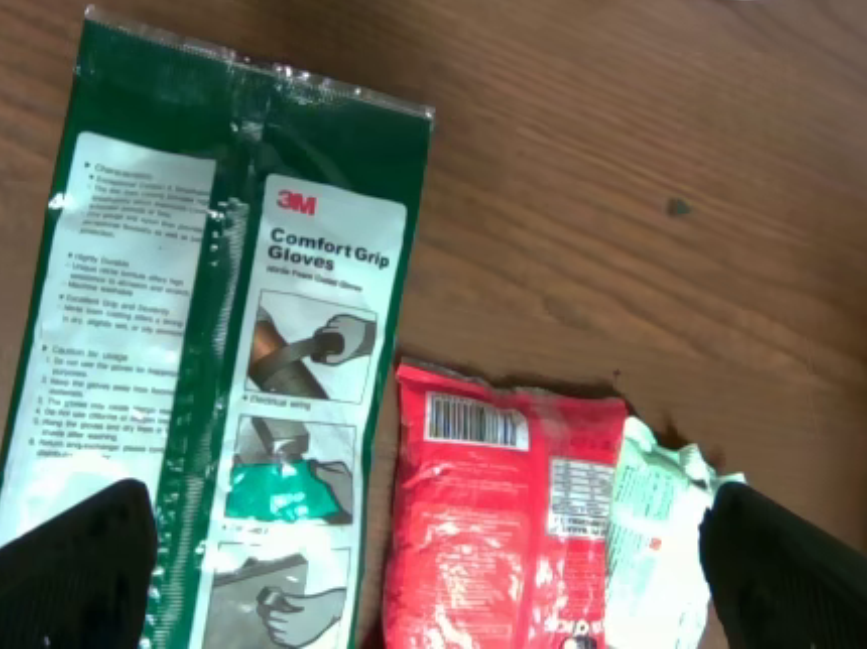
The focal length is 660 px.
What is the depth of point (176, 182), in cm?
24.6
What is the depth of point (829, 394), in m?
0.38
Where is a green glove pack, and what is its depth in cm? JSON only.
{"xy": [238, 184], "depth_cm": 25.4}
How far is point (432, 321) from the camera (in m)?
0.29
